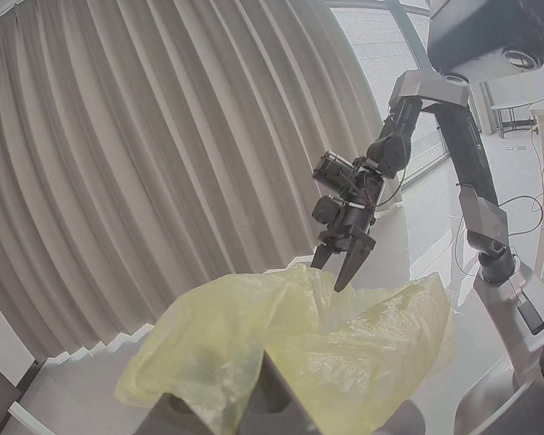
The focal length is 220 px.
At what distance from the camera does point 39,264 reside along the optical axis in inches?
36.31

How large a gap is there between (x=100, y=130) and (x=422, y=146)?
2681mm

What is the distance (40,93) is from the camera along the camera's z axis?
2.400 ft

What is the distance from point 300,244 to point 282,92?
1.04m

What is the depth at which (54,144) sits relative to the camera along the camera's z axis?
0.89 meters

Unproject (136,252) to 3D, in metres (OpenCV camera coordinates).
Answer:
(-0.844, 0.229, 1.220)

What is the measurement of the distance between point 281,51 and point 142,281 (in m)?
1.77

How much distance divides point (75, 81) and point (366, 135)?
6.367 ft

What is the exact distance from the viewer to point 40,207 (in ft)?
2.96

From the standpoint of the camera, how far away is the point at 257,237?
5.073 ft

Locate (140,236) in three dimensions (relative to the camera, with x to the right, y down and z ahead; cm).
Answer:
(-78.2, 12.3, 117.3)

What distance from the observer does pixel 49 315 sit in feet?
3.24

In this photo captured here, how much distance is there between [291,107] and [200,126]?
61.2cm

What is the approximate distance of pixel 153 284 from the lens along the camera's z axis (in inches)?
51.12

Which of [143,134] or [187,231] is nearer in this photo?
[143,134]

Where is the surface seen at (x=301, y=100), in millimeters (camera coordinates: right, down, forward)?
(218, -765, 1377)

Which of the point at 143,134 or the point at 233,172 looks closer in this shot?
the point at 143,134

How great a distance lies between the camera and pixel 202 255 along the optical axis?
1376mm

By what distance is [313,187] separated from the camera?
151.8 centimetres

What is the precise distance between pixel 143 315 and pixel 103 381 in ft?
1.72

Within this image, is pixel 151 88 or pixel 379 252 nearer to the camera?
pixel 151 88
